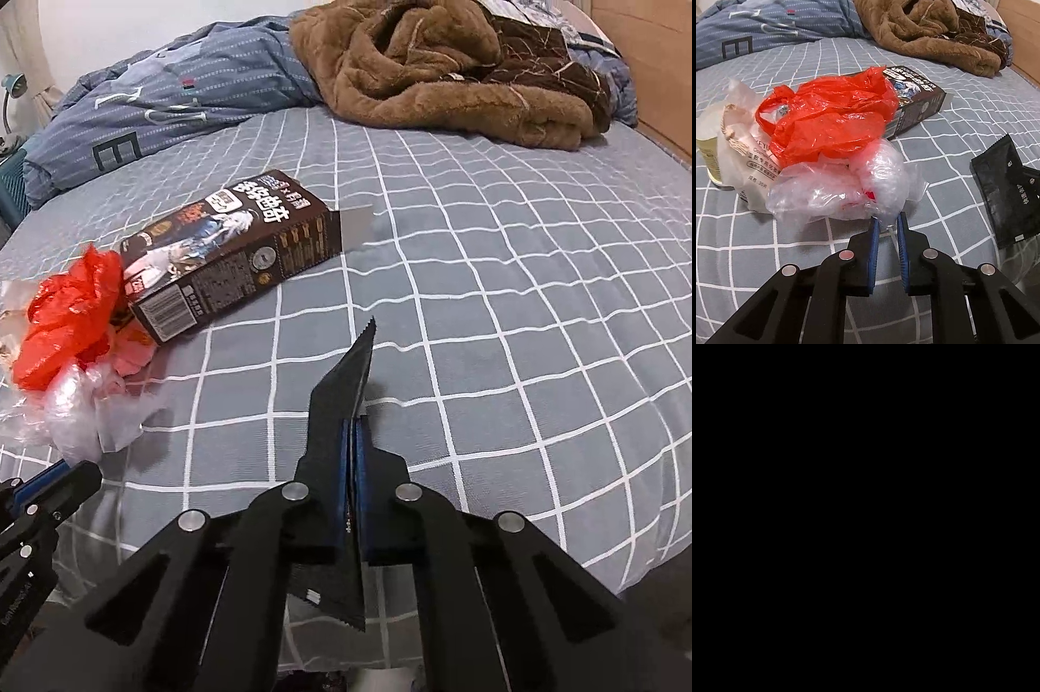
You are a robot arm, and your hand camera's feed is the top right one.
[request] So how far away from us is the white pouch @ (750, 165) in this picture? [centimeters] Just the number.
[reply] 12.3
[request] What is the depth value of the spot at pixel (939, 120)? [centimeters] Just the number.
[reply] 26.5
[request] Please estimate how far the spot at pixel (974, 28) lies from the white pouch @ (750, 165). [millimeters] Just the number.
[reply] 1071
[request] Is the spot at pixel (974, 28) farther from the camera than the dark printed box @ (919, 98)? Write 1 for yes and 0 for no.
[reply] 1
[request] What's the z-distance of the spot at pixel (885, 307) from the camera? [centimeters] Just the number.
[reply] 11.0
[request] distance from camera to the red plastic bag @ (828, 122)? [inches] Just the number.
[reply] 4.8
